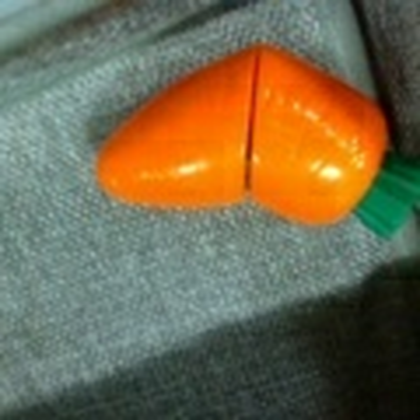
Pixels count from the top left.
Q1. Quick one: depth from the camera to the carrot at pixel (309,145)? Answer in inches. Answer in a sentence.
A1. The camera sees the carrot at pixel (309,145) at a depth of 4.5 in.

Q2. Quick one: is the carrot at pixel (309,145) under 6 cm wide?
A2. yes

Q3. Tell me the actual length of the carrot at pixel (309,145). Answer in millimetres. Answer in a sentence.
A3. Along its longest axis, the carrot at pixel (309,145) measures 58 mm.

